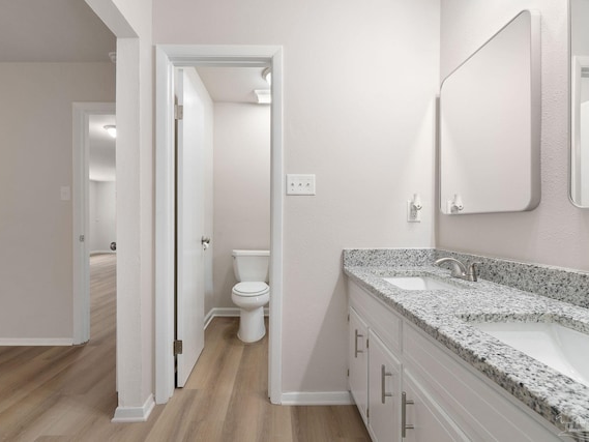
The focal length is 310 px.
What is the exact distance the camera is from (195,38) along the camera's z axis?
5.64 ft

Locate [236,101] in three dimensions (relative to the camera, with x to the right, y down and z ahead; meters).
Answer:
(-0.63, -1.29, 3.30)

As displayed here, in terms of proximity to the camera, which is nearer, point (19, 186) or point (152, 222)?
point (152, 222)

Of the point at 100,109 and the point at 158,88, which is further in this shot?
the point at 100,109

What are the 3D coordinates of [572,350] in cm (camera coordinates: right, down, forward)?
(73, 34, 83)

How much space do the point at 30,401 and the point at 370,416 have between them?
1.92 metres

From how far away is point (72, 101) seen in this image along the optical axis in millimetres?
2513

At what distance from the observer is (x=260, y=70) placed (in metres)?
2.60

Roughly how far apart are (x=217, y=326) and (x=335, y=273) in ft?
5.80

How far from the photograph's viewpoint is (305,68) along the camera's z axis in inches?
69.0

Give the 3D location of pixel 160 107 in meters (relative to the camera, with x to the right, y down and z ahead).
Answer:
(-0.75, -0.64, 1.69)

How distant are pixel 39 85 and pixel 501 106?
330 centimetres

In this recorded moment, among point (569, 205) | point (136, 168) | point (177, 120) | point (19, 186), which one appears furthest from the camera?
point (19, 186)

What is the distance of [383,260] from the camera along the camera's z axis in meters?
1.79

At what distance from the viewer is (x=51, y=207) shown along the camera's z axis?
251cm

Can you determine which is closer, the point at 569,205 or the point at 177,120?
the point at 569,205

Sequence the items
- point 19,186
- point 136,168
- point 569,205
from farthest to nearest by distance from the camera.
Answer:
point 19,186 → point 136,168 → point 569,205

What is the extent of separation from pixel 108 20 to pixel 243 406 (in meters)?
2.09

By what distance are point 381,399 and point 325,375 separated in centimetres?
62

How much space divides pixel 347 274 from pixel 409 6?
1.59 metres

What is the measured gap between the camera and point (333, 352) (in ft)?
5.86

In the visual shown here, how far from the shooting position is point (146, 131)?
1.64m

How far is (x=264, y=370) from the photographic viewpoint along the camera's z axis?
2146 mm
